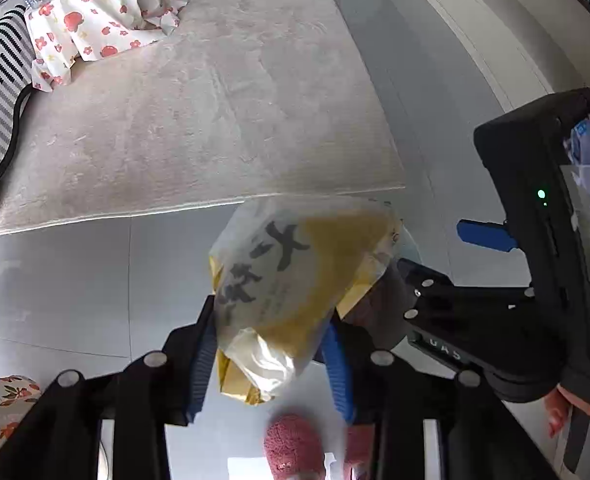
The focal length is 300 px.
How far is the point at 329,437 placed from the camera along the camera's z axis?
0.560m

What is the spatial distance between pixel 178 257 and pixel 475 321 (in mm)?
659

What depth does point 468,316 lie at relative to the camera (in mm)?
121

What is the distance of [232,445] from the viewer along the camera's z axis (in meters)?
0.553

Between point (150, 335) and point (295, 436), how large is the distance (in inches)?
15.71

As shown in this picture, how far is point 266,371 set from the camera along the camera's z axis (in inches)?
3.98

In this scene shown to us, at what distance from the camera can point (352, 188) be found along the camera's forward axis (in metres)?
0.708

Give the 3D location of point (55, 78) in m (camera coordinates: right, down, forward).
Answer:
(-0.926, -0.631, 0.761)

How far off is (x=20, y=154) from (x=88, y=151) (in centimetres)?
41.8

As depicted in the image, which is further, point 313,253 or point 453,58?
point 453,58

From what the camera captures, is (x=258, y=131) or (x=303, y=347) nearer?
(x=303, y=347)

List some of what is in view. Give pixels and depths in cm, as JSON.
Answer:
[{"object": "fruit-print covered table", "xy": [107, 10], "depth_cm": 64.1}]

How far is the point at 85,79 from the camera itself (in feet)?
2.781

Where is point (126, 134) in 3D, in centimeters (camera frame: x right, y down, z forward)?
(-50.3, -31.9, 76.2)

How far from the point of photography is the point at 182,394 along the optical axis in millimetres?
67

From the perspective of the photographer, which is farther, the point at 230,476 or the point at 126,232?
the point at 126,232

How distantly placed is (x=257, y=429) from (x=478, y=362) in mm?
617

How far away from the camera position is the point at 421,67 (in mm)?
847
